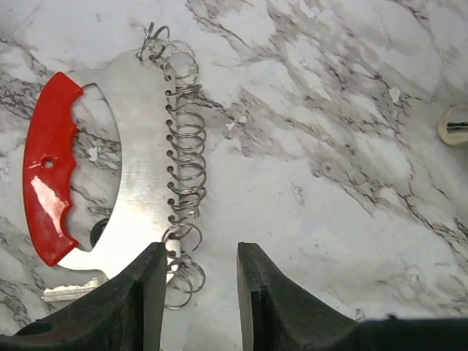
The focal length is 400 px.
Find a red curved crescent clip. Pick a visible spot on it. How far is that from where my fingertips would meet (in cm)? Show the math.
Where the fingertips would meet: at (203, 251), depth ~ 14.9 cm
Red curved crescent clip: at (49, 163), depth ~ 23.6 cm
Ahead = object depth - fingertip depth = 23.6 - 14.9 = 8.7 cm
Right of the fingertips ~ -9.4 cm
Down from the fingertips ~ -4.0 cm
Distance = sqrt(ahead**2 + right**2 + down**2) = sqrt(8.7**2 + (-9.4)**2 + (-4.0)**2) = 13.4 cm
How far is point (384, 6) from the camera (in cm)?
29.3
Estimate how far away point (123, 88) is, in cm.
25.1
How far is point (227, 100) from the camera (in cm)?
26.0
